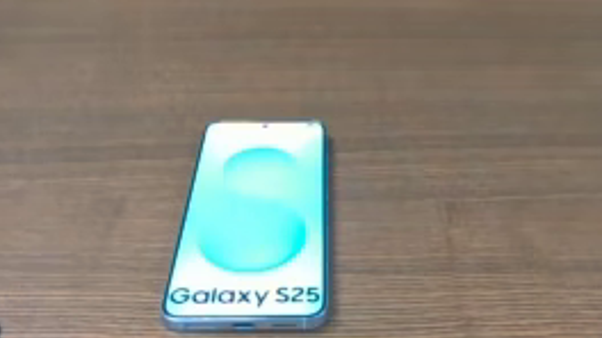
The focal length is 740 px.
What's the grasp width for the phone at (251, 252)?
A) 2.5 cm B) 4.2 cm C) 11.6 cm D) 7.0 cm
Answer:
D
